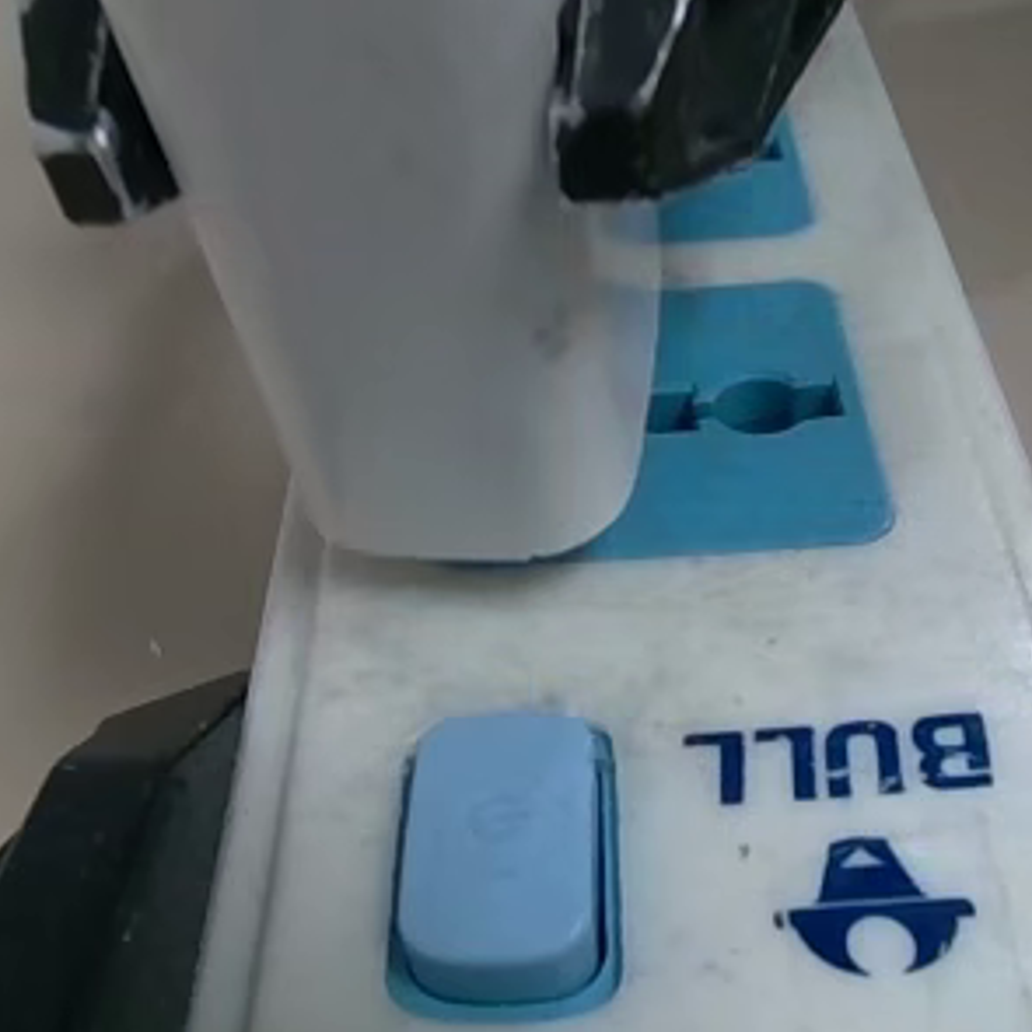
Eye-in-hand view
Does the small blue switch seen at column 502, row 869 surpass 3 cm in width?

no

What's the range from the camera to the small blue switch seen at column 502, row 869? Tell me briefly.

The small blue switch seen at column 502, row 869 sits 75 mm from the camera.

